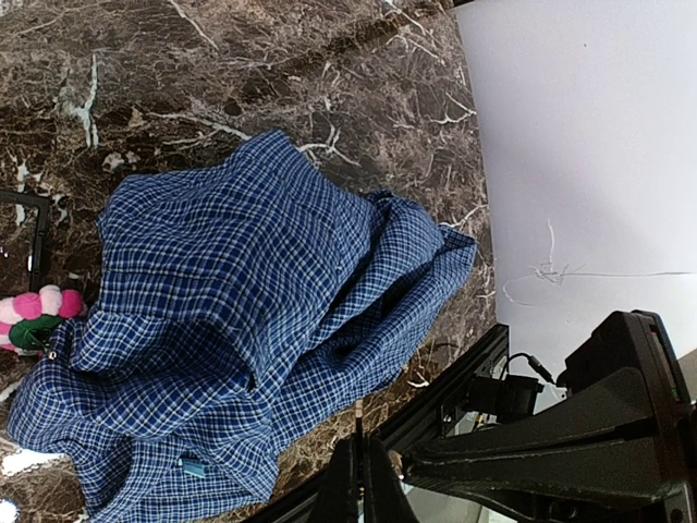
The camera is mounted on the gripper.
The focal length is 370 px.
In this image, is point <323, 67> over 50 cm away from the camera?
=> no
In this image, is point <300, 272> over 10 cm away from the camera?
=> yes
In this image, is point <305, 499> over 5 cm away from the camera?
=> yes
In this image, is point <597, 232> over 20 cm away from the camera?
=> yes
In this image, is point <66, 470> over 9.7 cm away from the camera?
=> yes
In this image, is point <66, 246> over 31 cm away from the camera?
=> no
